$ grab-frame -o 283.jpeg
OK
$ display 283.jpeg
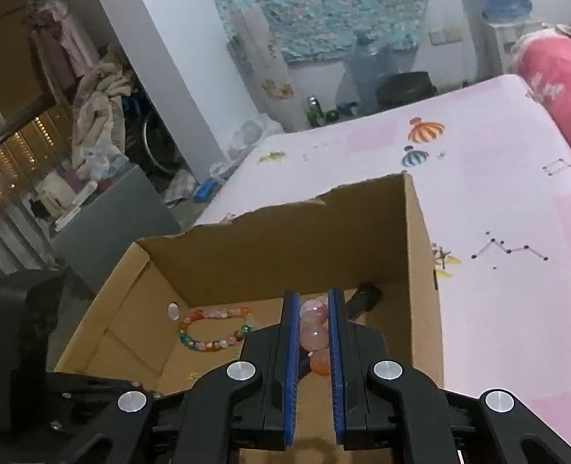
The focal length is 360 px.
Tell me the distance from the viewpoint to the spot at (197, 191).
2.020 metres
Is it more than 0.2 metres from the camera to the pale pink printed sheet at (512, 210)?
yes
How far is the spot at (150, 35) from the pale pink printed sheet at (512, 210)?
1.760 metres
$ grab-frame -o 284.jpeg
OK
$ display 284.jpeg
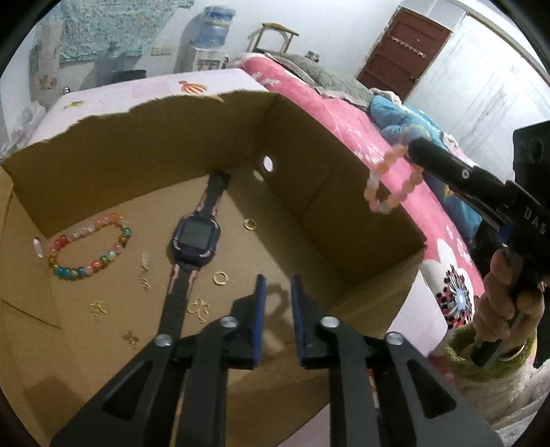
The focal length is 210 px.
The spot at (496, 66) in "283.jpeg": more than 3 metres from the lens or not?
no
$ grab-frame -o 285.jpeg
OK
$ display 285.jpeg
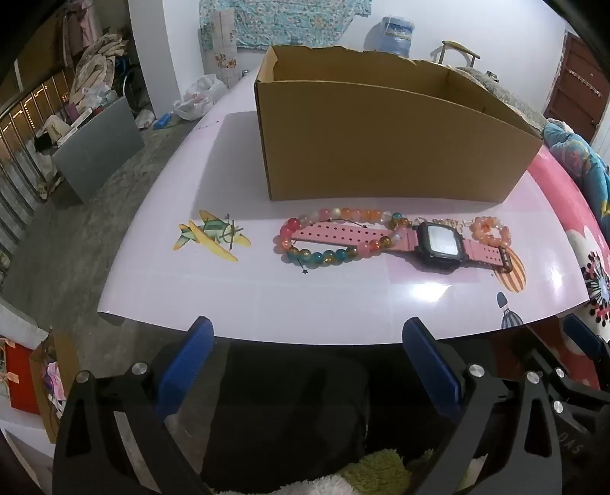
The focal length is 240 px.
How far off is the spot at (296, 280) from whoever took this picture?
0.170 metres
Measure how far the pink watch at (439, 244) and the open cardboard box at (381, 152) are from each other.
0.087 metres
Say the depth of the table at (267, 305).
0.160 metres
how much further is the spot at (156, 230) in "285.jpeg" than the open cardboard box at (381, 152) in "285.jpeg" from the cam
0.026 metres
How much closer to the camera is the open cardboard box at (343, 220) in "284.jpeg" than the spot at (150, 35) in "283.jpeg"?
1.289 metres
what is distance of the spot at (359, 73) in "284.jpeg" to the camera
2.015 metres
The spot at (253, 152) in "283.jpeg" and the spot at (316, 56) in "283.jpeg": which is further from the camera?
the spot at (316, 56) in "283.jpeg"
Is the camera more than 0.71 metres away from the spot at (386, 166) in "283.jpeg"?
no
